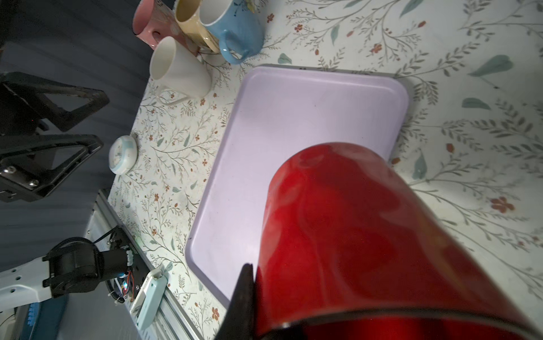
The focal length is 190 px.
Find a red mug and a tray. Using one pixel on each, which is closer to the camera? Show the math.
Red mug: at (155, 25), depth ≈ 38.4 cm
Tray: at (297, 109), depth ≈ 30.7 cm
Depths: 30.7 < 38.4
Closer to the camera: tray
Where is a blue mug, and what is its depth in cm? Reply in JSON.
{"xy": [227, 17], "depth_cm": 28.5}
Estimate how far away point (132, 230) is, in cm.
51.2
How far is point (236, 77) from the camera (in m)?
0.394
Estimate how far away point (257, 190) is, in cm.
32.2
